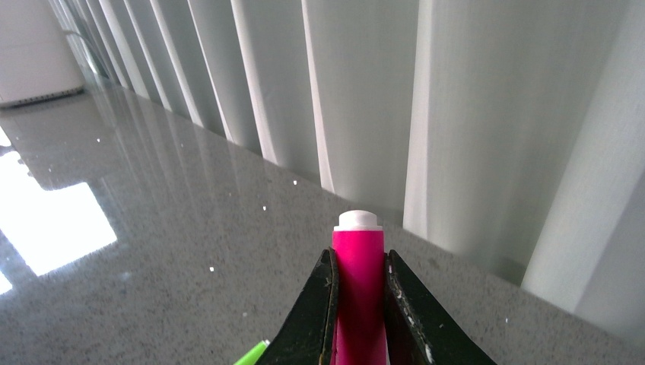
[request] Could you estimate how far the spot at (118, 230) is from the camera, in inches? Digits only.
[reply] 18.7
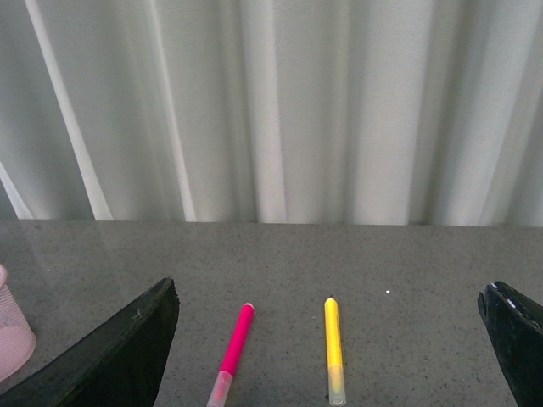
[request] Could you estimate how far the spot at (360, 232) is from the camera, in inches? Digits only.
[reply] 23.6
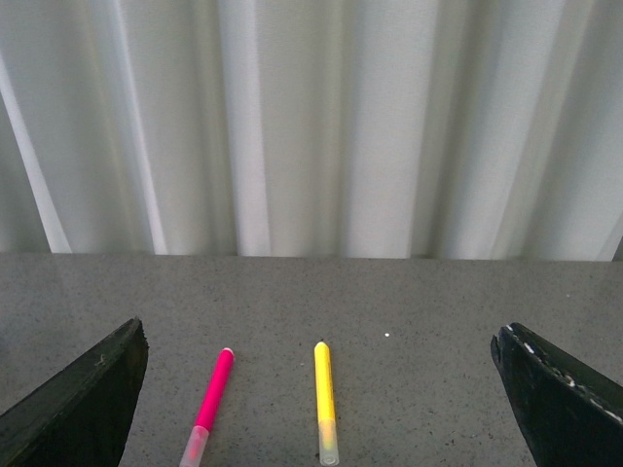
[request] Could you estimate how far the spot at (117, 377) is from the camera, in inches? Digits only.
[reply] 3.2
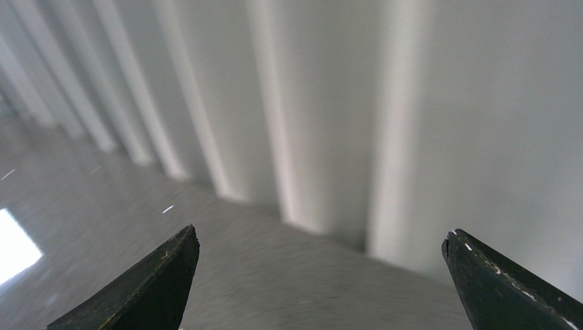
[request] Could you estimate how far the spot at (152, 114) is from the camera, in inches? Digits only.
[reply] 21.5
